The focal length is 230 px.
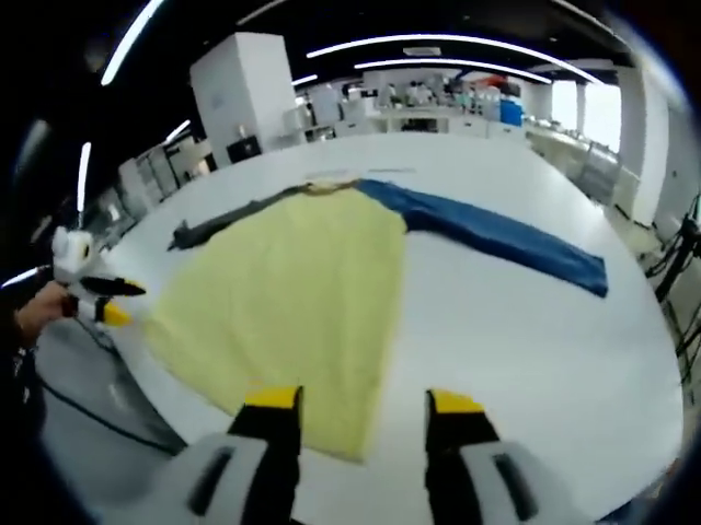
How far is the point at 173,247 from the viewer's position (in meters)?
0.42

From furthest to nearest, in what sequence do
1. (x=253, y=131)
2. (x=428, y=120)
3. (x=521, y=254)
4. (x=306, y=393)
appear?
(x=428, y=120)
(x=253, y=131)
(x=521, y=254)
(x=306, y=393)

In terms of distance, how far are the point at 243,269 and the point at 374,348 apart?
0.21 metres

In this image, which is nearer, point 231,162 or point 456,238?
point 456,238

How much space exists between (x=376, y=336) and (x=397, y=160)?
0.52m

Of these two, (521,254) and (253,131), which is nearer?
(521,254)

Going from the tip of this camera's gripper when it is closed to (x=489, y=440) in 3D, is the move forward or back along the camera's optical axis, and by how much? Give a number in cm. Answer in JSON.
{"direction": "back", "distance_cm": 7.2}

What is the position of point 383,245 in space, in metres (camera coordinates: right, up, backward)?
(0.028, 0.042, -0.267)

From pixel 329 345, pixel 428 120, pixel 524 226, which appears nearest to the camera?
pixel 329 345

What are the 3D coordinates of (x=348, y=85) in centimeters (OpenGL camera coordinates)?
(-29.0, 490.8, -420.9)

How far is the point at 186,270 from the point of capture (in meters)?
0.32

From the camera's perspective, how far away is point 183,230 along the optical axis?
42.9cm

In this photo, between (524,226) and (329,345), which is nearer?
(329,345)

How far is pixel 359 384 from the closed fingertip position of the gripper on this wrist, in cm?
3.5

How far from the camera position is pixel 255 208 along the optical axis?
0.44m

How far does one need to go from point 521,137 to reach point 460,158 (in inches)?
78.63

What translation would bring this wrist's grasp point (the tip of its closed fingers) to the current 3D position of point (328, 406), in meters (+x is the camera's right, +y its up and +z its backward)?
(-0.035, -0.035, -0.020)

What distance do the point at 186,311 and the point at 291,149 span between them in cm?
101.7

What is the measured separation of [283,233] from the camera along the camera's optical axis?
0.33 meters

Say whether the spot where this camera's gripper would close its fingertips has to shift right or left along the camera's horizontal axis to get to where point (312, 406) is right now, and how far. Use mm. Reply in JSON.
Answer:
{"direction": "left", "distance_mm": 46}

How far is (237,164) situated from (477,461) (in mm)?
1511

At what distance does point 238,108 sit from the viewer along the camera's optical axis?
201.3 centimetres

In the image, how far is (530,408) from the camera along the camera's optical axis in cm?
11.0

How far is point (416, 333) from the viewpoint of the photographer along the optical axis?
176mm

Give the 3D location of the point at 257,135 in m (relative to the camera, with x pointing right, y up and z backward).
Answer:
(-1.295, 1.855, -2.268)

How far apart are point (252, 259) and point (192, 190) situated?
112.8 centimetres

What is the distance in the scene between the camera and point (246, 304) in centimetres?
23.1
